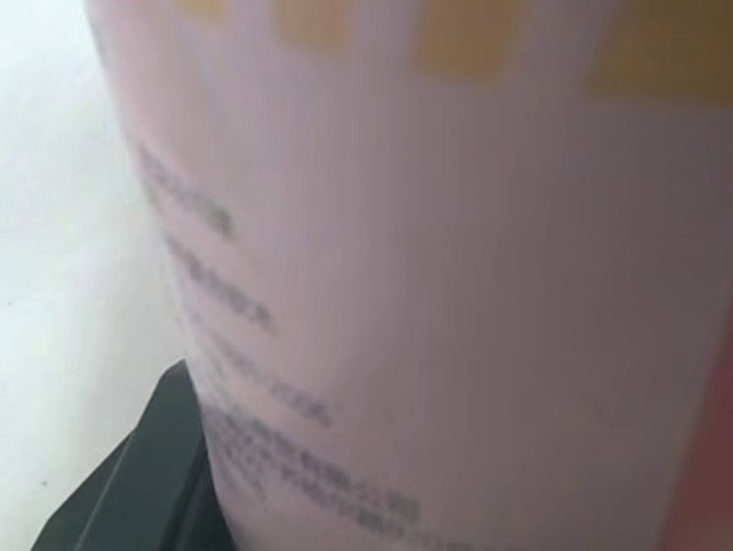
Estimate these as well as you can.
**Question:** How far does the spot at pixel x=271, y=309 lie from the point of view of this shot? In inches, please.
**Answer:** The camera is 2 inches from the spot at pixel x=271, y=309.

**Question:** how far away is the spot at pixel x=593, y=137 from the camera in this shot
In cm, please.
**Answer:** Roughly 4 centimeters.

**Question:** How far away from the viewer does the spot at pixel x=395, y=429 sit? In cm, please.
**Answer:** I'd estimate 5 centimeters.

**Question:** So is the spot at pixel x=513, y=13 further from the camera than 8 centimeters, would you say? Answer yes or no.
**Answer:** no

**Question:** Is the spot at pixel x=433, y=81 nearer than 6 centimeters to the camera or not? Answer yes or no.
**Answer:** yes

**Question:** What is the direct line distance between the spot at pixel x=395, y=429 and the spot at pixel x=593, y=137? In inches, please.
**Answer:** Around 1 inch.

